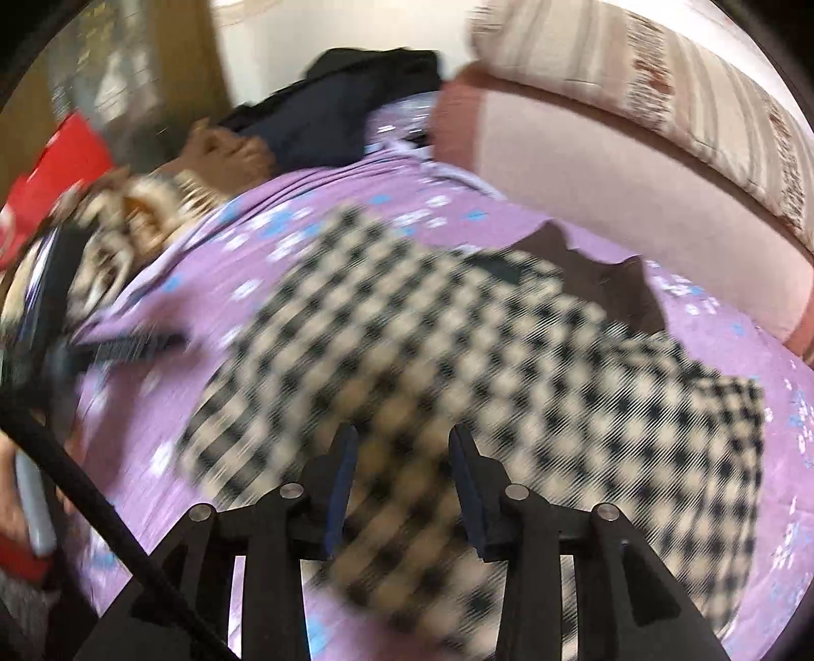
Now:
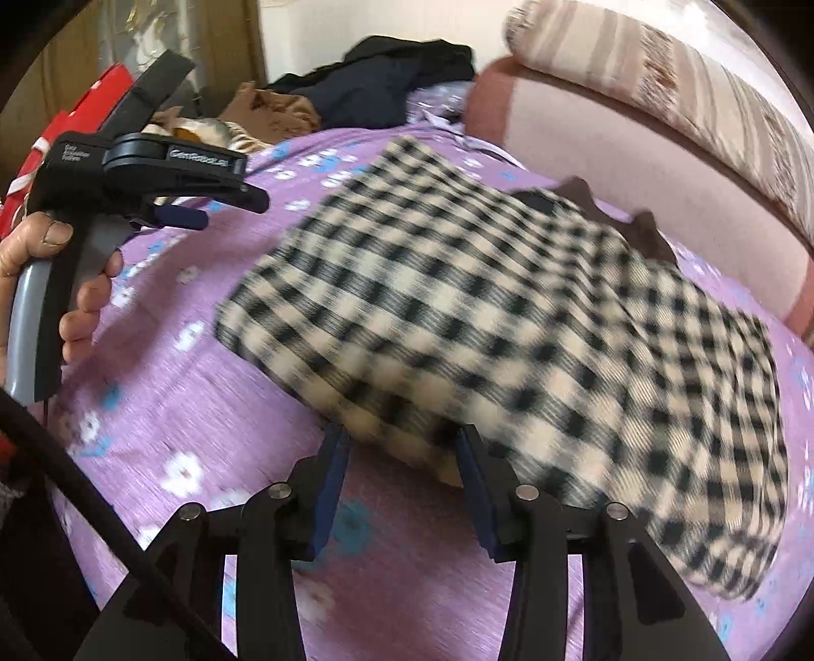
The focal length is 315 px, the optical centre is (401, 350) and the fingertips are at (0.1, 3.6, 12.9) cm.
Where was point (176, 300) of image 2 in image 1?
[144, 413]
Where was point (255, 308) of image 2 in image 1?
[213, 441]
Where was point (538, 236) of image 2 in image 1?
[499, 323]
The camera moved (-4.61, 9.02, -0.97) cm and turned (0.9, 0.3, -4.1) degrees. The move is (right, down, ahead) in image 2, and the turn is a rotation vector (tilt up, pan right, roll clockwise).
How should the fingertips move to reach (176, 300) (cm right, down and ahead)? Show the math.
In image 1: (144, 413)
Lens distortion: too large to triangulate
Depth by eye: about 22.7 cm
Right of the camera: about -20.2 cm
Down from the camera: about -4.5 cm
Offset = (right, down, depth) - fingertips = (-20.2, -4.5, 22.7) - (0.1, 3.6, 12.9) = (-20.3, -8.1, 9.8) cm
Between the fingers? no
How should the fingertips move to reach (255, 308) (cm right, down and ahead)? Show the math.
In image 1: (213, 441)
Lens distortion: too large to triangulate
Depth by eye: about 18.7 cm
Right of the camera: about -9.5 cm
Down from the camera: about -2.7 cm
Offset = (right, down, depth) - fingertips = (-9.5, -2.7, 18.7) - (0.1, 3.6, 12.9) = (-9.6, -6.3, 5.8) cm
Between the fingers? no
